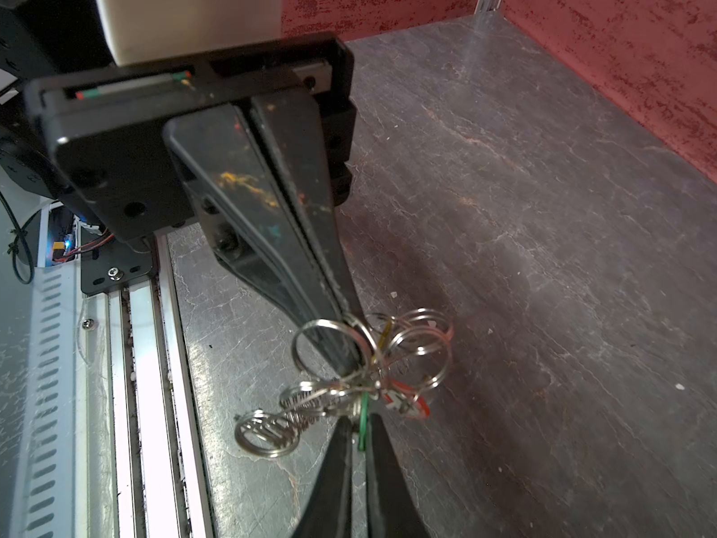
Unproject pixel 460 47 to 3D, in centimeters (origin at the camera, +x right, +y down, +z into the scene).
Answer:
(19.2, -39.3, 56.6)

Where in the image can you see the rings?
[420, 351]

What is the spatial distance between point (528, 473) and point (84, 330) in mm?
425

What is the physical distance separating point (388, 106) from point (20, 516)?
571 mm

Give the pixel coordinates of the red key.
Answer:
[416, 408]

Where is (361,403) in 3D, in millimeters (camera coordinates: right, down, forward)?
(1, 40, 98)

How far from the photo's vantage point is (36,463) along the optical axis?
0.244 meters

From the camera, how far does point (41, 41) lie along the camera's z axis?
130 millimetres

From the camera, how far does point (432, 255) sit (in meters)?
0.353

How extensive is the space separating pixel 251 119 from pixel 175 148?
0.023 m

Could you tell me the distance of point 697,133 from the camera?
45.0 centimetres

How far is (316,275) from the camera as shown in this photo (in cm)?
8.5

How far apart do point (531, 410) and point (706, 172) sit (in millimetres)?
468

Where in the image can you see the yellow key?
(387, 328)

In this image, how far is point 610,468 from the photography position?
0.265 m

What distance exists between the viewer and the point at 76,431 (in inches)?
10.06

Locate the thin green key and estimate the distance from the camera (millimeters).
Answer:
(363, 426), 89 millimeters

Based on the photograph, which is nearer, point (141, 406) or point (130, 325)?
point (141, 406)

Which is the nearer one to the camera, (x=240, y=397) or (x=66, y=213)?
(x=240, y=397)

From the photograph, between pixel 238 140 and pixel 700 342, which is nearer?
pixel 238 140

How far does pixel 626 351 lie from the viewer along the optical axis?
1.024 ft
